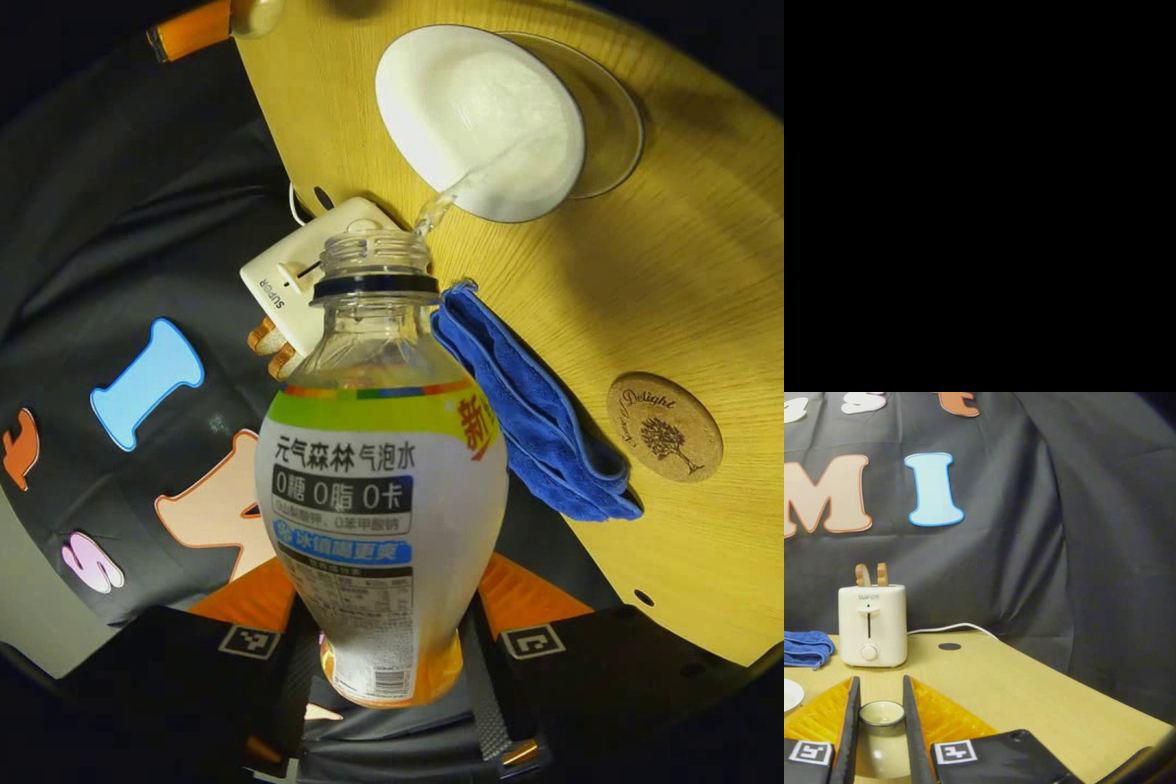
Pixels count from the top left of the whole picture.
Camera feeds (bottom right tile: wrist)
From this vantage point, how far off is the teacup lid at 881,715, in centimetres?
10.0 centimetres

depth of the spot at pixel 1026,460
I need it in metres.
0.723 metres

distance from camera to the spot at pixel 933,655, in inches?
19.8 inches

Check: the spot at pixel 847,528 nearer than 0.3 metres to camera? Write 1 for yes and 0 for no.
0

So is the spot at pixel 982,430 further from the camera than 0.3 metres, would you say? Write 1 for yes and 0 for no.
1

